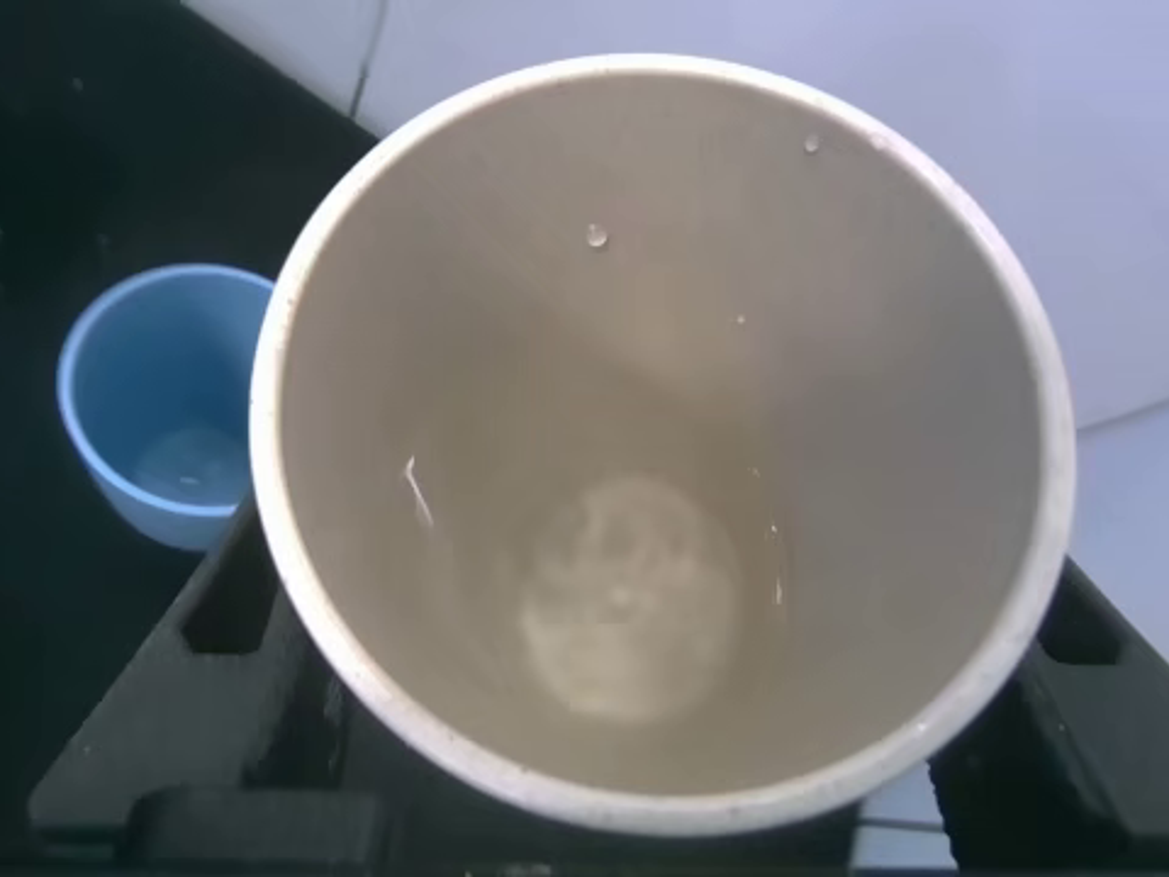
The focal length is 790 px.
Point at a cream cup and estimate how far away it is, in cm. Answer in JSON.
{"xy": [658, 439], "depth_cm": 13.5}
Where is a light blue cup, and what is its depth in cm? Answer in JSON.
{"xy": [169, 439], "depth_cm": 30.9}
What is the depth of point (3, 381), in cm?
29.6
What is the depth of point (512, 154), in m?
0.093
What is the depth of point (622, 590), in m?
0.137
